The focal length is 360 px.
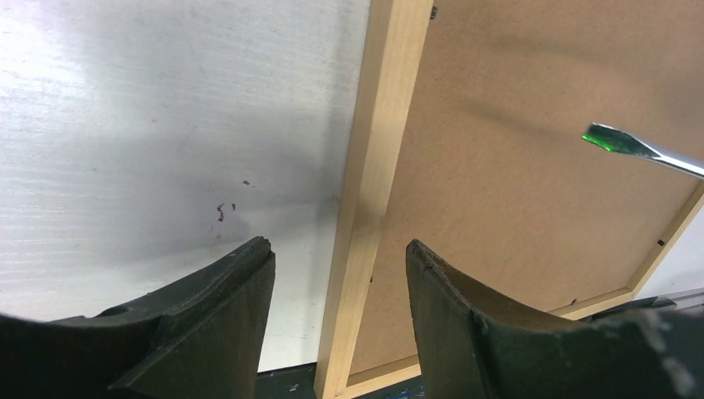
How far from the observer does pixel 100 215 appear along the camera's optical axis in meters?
0.126

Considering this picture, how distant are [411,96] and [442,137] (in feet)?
0.090

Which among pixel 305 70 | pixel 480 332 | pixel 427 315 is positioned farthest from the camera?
pixel 305 70

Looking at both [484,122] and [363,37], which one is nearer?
[363,37]

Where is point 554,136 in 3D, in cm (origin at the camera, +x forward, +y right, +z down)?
(19.3, 11.1, -3.6)

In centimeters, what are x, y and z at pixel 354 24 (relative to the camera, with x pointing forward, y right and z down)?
(12.6, 0.1, -6.3)

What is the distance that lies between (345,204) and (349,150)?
0.96 inches

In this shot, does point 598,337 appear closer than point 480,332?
Yes

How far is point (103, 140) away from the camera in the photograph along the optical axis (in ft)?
0.373

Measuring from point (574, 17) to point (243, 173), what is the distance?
0.519ft

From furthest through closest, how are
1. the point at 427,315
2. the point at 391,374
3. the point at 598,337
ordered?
the point at 391,374 → the point at 427,315 → the point at 598,337

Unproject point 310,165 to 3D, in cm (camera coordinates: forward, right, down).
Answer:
(14.8, -1.6, -1.6)

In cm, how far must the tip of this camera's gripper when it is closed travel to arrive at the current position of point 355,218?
1.5

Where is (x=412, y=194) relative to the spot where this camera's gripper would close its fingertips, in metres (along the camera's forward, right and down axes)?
(0.023, 0.035, -0.021)

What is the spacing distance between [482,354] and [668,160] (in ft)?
0.328

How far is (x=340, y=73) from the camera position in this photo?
0.133 metres

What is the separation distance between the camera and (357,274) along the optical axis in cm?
17.6

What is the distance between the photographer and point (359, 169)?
149 mm

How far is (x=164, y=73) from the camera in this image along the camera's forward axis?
11.1 centimetres

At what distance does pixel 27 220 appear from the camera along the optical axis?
117mm

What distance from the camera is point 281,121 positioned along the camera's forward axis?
13.4cm

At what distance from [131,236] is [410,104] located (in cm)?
12.0

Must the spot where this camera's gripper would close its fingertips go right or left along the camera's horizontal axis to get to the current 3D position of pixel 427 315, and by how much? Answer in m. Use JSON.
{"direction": "right", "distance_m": 0.028}

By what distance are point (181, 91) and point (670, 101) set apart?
27.5cm

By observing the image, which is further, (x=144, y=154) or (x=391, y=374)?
(x=391, y=374)

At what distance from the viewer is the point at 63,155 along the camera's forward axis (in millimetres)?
111

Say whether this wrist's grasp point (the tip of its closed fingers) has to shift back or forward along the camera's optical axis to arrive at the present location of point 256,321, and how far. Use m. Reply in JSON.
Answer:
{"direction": "back", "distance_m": 0.028}
